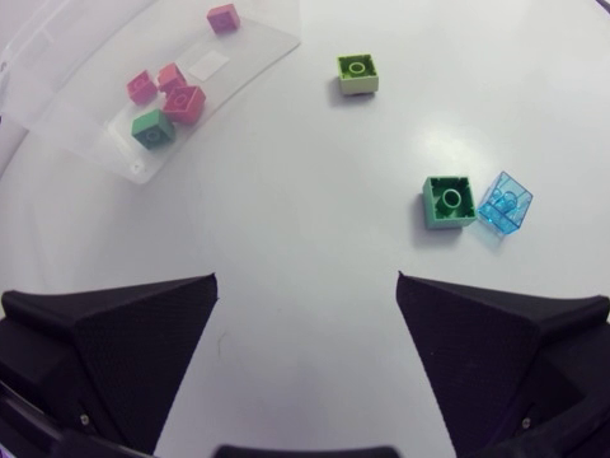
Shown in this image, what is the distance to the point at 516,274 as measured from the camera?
171 millimetres

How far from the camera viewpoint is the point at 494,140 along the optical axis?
0.199 m

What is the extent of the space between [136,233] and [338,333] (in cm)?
19.2

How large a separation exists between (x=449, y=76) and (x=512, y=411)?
27.5 cm

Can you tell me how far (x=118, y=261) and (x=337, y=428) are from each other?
230mm

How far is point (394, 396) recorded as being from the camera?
166 millimetres

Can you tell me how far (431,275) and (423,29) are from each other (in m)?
0.262

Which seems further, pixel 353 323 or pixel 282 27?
pixel 282 27

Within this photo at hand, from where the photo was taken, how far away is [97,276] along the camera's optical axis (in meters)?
0.227

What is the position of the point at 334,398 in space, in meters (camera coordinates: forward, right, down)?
(0.172, 0.020, 0.116)

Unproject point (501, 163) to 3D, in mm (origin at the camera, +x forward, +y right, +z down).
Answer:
(194, 162, -51)

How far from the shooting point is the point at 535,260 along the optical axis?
170 mm

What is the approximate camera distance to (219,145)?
0.785 ft

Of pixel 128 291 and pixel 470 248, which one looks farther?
pixel 470 248

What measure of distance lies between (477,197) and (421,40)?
183mm

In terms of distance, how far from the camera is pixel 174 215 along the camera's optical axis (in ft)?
0.748

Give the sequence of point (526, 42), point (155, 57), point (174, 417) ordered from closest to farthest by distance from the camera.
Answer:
point (155, 57), point (174, 417), point (526, 42)

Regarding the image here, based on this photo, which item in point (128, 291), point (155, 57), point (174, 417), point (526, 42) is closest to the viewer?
point (128, 291)

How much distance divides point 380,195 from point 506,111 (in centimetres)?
15.7

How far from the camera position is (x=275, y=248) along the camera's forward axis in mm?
207

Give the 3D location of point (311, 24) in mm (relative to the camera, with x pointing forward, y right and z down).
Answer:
(267, 8, -230)

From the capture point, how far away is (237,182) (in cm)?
22.6
